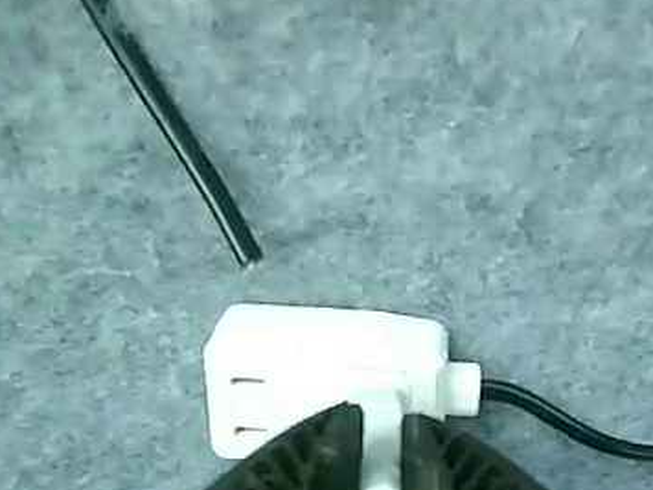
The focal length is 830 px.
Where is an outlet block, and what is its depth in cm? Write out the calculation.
Pixel: (315, 363)
Edges: (207, 386), (448, 342)
Apparent size = sqrt((448 - 207)^2 + (386 - 342)^2) = 245 px
Physical size ≈ 4.9 cm
Distance = focal length * physical size / apparent size = 830 * 4.9 / 245 = 16.6 cm
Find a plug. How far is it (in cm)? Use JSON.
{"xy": [372, 489], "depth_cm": 12.0}
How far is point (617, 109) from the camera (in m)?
0.161
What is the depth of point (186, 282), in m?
0.179
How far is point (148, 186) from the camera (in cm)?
17.1
